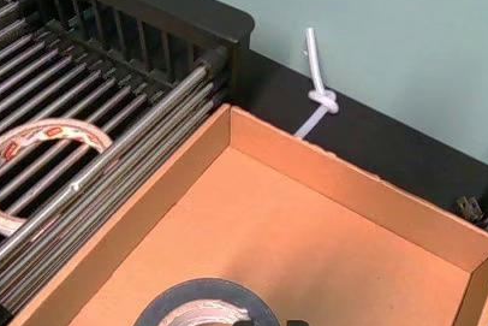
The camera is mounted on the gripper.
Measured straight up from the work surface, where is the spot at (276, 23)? 1.3 inches
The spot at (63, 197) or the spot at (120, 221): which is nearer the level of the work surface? the spot at (120, 221)
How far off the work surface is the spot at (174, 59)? 1.7 inches
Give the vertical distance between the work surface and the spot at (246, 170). 0.0 inches
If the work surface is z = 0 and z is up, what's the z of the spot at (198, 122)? 1.6 inches
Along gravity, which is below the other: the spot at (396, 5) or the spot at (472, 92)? the spot at (472, 92)
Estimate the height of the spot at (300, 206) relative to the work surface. 0.0 inches
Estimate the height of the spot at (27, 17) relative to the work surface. 1.2 inches
